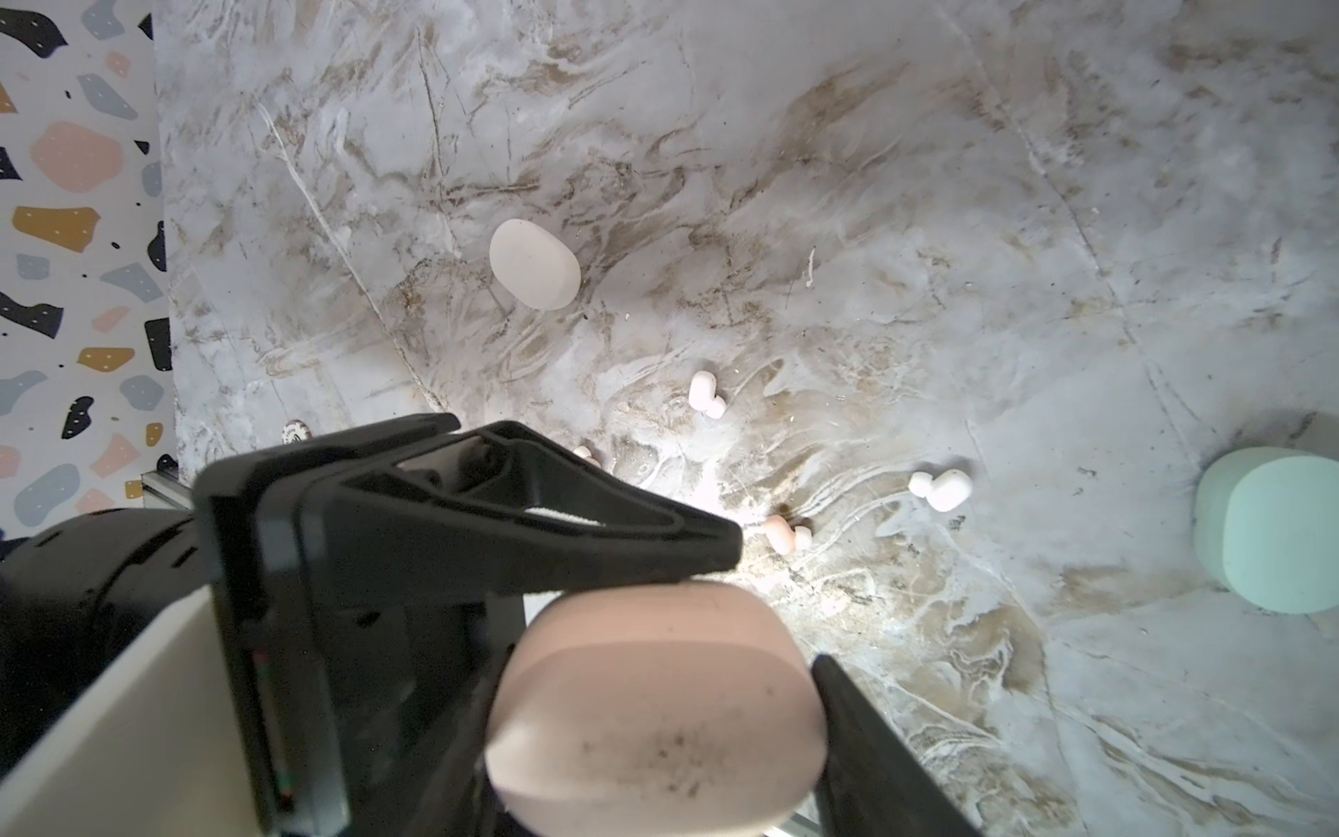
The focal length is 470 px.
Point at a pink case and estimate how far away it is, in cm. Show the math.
Position in the image: (653, 696)
Opposite edges: (491, 709), (823, 709)
Apparent size = 823 - 491 = 332 px
Actual size ≈ 5.7 cm
Depth = focal length * actual size / apparent size = 470 * 5.7 / 332 = 8.1 cm
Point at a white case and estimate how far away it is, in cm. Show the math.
Position in the image: (534, 264)
Opposite edges: (509, 291), (558, 239)
Apparent size = sqrt((558 - 509)^2 + (291 - 239)^2) = 71 px
Actual size ≈ 4.4 cm
Depth = focal length * actual size / apparent size = 470 * 4.4 / 71 = 29.1 cm
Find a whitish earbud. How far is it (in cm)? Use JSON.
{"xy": [942, 489], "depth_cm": 23.1}
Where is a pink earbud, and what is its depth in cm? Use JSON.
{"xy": [787, 534], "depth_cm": 26.4}
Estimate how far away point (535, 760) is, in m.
0.07
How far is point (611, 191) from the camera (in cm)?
28.6
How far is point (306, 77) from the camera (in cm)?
36.5
